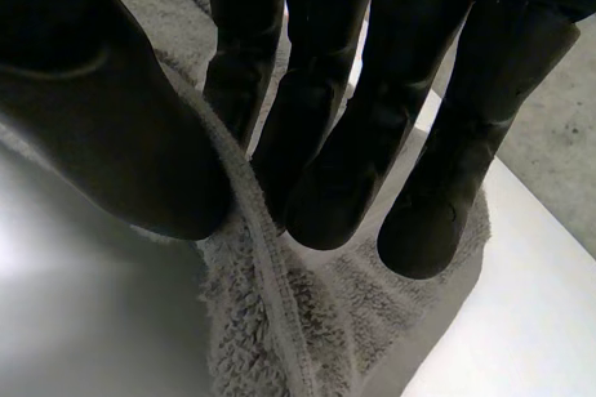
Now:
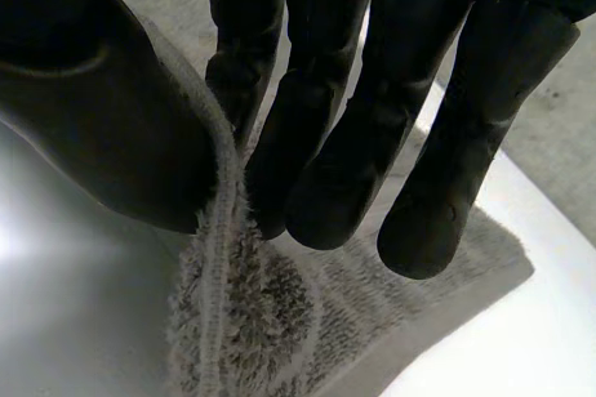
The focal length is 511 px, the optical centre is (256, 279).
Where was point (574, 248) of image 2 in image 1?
[594, 281]
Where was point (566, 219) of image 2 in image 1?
[586, 252]
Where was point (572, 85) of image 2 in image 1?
[591, 122]
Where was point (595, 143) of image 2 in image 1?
out of view
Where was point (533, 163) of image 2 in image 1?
[553, 196]
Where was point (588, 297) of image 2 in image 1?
out of view
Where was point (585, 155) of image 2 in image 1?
out of view
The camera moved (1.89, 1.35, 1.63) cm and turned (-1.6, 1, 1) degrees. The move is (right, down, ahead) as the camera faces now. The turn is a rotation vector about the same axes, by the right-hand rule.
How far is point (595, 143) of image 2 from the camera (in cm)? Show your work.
In image 1: out of view, so can't triangulate
Estimated depth ≈ 55.0 cm
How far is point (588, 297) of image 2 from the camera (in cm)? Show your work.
In image 1: out of view, so can't triangulate
Estimated depth ≈ 47.9 cm
